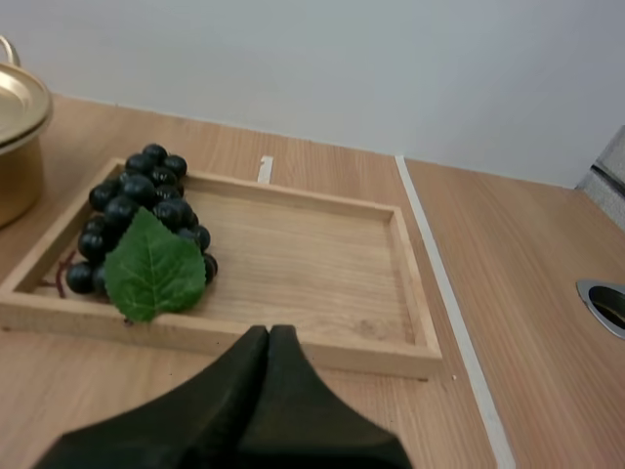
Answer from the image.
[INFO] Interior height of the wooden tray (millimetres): 16
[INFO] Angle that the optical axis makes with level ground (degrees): 39
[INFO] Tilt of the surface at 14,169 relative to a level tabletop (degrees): 77
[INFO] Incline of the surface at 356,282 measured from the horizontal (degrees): 0
